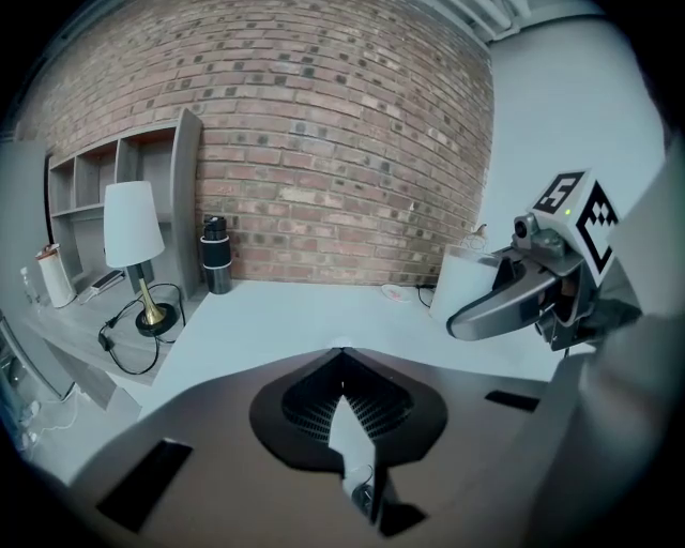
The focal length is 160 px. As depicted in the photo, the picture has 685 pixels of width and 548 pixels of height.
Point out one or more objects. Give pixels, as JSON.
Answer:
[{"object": "cup", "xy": [466, 284]}]

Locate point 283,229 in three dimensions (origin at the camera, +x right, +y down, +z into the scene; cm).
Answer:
(-21.1, -15.5, 55.3)

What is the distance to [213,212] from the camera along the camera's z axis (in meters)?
0.456

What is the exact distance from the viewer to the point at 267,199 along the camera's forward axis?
495mm

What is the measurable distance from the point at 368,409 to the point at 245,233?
0.613 m

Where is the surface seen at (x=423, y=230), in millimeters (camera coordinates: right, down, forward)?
(391, -201, 715)

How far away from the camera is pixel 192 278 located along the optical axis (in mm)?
445

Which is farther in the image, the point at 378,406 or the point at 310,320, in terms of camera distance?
the point at 310,320

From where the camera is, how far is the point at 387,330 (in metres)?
0.492

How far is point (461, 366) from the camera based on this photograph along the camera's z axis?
37.7 cm

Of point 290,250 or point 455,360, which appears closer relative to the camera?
point 455,360

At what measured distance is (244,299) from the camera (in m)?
0.486

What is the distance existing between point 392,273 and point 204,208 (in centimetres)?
82.5

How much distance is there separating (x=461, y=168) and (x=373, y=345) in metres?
0.925

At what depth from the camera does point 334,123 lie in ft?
1.437

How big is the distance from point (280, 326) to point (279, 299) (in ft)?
0.448

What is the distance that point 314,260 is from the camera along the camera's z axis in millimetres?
636

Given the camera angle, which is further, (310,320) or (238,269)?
(238,269)
